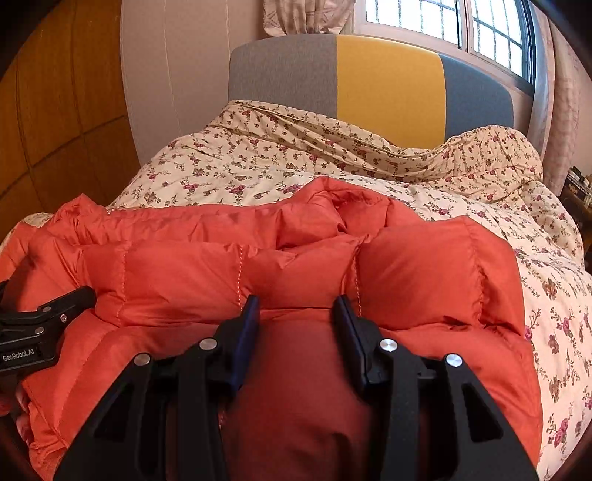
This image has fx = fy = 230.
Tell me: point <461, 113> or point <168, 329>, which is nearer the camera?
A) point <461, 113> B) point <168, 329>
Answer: B
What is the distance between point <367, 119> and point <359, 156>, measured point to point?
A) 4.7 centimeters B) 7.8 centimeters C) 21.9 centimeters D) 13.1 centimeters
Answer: D
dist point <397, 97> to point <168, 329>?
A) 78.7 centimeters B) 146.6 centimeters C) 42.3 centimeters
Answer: A
